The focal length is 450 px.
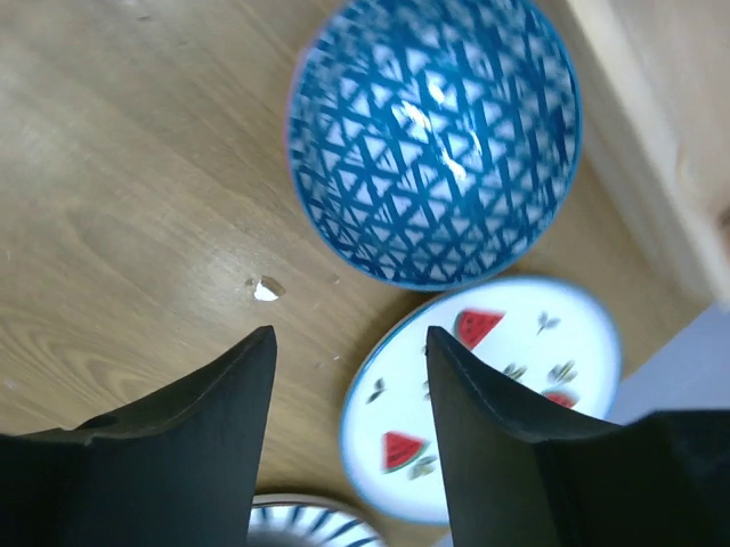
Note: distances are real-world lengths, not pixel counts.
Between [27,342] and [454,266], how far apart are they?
0.736ft

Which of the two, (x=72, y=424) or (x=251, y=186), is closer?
(x=251, y=186)

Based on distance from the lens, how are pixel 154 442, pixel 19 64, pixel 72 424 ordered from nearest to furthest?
pixel 154 442 < pixel 19 64 < pixel 72 424

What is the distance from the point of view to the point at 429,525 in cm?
37.1

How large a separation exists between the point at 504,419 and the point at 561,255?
24.8 cm

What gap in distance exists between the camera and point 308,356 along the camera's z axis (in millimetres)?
278

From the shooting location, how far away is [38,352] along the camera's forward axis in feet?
0.778

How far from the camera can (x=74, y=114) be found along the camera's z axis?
0.652 feet

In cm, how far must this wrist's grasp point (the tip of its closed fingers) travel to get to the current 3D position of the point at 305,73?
9.2

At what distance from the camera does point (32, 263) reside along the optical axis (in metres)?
0.219

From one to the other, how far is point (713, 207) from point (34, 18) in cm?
39.6

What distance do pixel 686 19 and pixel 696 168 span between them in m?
0.091

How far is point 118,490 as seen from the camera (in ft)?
0.186

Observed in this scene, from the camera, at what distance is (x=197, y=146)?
216 mm

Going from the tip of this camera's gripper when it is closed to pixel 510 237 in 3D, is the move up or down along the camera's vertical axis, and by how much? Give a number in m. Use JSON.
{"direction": "up", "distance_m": 0.036}

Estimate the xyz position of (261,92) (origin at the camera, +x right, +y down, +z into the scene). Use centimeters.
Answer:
(-5.1, -8.8, 21.4)

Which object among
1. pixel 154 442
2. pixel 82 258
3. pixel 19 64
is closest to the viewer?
pixel 154 442

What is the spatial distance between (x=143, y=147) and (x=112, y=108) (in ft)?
0.066

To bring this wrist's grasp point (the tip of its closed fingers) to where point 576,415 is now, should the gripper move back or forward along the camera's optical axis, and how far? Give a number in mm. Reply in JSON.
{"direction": "back", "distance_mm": 74}

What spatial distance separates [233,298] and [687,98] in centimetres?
29.2

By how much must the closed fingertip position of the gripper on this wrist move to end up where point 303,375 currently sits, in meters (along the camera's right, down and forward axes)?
(-0.034, 0.043, 0.134)

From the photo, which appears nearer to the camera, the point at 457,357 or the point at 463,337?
the point at 457,357

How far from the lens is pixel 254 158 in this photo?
0.737 ft

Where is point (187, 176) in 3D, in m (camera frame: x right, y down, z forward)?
(-0.089, -0.049, 0.220)

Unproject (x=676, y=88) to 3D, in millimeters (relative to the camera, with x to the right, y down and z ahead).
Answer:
(182, -111, 261)

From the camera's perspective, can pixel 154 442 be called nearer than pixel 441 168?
Yes

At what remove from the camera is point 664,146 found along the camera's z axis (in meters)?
0.220
